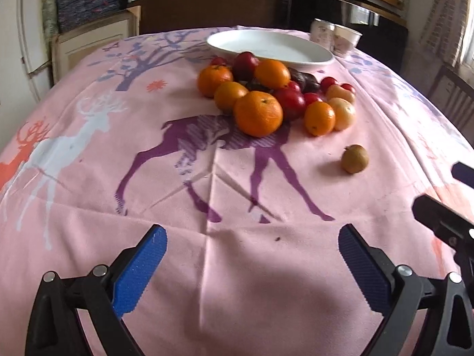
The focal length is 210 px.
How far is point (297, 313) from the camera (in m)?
0.100
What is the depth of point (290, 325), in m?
0.095
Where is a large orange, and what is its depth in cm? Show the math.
Location: (258, 112)
Edge pixels: (245, 94), (270, 133)
Size in pixels = sqrt((270 - 245)^2 + (133 - 94)^2) = 46 px
Actual size: about 4.4 cm
Distance = focal length * actual size / size in pixels = 210 * 4.4 / 46 = 20.1 cm
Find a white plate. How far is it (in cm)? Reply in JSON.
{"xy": [301, 55], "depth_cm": 41.9}
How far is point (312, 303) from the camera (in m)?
0.105
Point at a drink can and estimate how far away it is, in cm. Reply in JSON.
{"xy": [322, 30], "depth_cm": 42.7}
